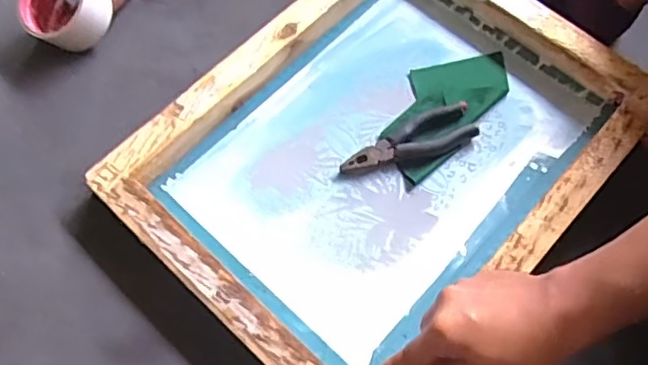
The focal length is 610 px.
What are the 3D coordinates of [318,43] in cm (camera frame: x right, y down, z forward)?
(-0.5, -15.3, 67.2)

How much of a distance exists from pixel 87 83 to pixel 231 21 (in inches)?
6.61

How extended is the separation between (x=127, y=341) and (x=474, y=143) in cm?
38.4

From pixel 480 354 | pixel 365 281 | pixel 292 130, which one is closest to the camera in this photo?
pixel 480 354

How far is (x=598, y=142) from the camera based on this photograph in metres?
0.58

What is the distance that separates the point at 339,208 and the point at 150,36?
0.29 m

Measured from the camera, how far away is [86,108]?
2.176ft

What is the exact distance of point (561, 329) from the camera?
39.9 cm

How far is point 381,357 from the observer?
1.812 feet

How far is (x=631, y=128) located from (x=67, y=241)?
559mm

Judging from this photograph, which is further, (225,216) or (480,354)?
(225,216)

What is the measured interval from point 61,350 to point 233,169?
225 mm

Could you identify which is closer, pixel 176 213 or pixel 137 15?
pixel 176 213

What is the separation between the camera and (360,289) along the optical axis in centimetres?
57.8

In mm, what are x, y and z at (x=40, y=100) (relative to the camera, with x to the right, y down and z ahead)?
(-297, -87, 666)

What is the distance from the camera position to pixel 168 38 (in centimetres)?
69.7

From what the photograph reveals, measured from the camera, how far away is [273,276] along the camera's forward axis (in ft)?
1.92

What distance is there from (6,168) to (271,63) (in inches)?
11.23

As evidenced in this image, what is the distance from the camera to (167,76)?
68.1 centimetres

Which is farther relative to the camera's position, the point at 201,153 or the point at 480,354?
the point at 201,153

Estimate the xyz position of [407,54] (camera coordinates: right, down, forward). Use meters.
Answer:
(0.095, -0.143, 0.677)

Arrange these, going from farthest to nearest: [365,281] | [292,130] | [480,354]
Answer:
[292,130] > [365,281] > [480,354]

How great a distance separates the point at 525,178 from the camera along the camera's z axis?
608 mm
